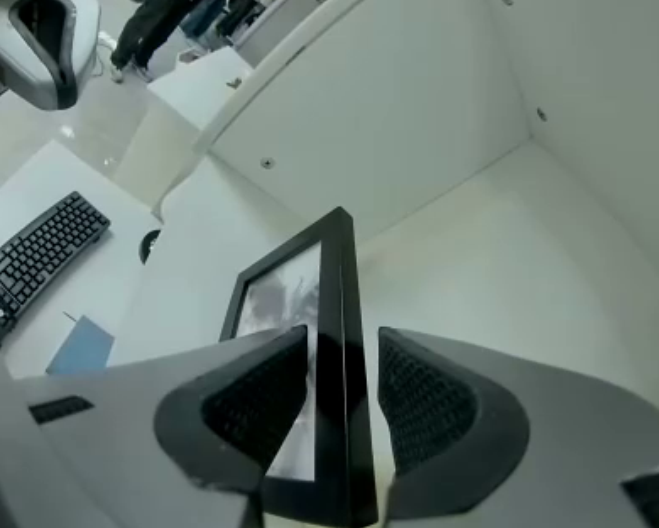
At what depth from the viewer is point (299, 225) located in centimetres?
32.0

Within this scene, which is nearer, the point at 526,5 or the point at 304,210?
the point at 526,5

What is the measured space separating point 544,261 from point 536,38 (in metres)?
0.20

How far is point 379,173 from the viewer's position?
284 mm

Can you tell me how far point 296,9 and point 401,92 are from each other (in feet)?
7.52

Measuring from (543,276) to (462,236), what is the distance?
10.3cm

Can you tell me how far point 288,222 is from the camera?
302 mm

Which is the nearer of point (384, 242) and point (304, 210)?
point (304, 210)

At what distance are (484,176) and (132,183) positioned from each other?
1.35 m

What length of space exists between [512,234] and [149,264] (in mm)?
330

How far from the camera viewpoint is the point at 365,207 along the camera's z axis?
0.33 meters

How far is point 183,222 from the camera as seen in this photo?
0.639 feet

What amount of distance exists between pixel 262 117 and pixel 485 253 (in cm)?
27.5

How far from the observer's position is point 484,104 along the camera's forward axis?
0.694 ft

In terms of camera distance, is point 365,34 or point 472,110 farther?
point 472,110

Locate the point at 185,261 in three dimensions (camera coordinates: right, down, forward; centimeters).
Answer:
(-11.1, 0.1, 18.5)

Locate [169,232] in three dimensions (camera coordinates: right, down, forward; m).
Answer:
(-0.125, -0.020, 0.183)

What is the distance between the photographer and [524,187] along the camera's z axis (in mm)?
237

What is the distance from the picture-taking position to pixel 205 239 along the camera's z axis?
0.21m

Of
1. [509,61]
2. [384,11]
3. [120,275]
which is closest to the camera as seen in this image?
[384,11]

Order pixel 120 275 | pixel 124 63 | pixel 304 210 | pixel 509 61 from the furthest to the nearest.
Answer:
pixel 124 63
pixel 120 275
pixel 304 210
pixel 509 61

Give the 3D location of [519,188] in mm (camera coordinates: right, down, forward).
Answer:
(221, -78, 241)

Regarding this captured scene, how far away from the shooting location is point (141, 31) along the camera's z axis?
49.39 inches
